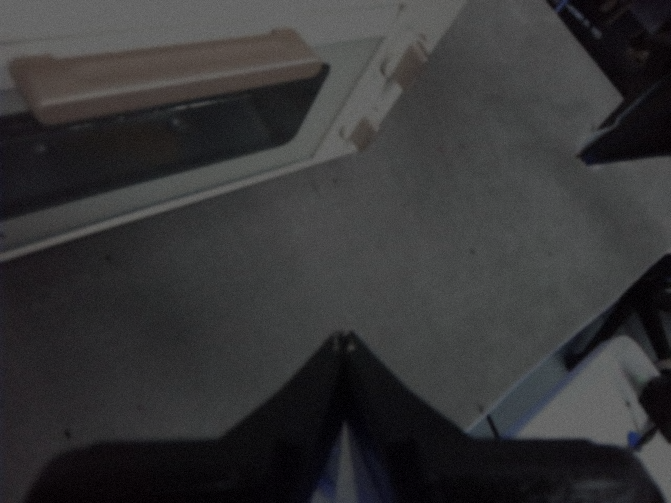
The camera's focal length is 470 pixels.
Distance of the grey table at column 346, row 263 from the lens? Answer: The distance from the camera to the grey table at column 346, row 263 is 43.7 cm.
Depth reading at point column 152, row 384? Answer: The distance from the camera to point column 152, row 384 is 32.9 cm.
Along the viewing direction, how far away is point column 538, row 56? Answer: Along the camera's viewing axis, point column 538, row 56 is 77.0 cm out.
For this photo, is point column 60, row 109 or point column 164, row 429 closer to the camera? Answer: Checking point column 60, row 109 against point column 164, row 429, the one with less depth is point column 60, row 109.
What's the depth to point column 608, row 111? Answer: Looking through the camera, point column 608, row 111 is about 78.1 cm away.
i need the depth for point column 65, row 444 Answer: The distance between the camera and point column 65, row 444 comes out to 29.4 cm.
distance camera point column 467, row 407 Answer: Along the camera's viewing axis, point column 467, row 407 is 41.9 cm out.
